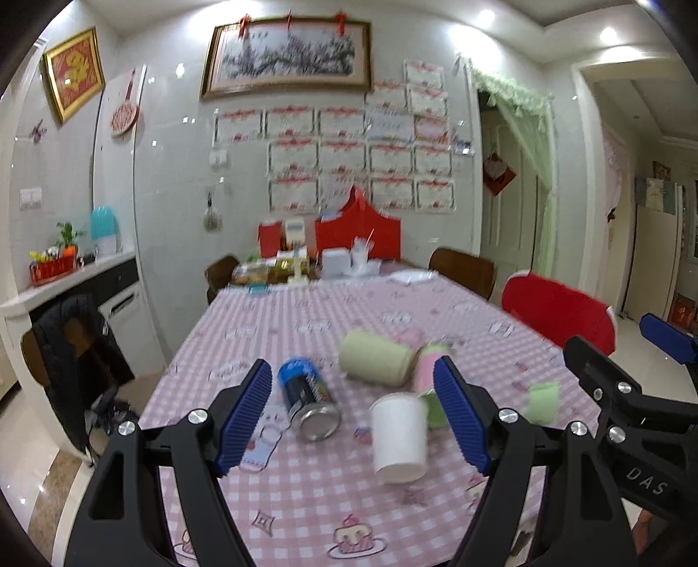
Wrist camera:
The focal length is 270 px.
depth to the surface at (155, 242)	1.229m.
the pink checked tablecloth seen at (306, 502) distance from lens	0.220m.
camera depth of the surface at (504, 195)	2.107m.
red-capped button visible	False.
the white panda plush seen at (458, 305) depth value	Not in this picture.
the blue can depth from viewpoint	0.300m.
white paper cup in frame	True.
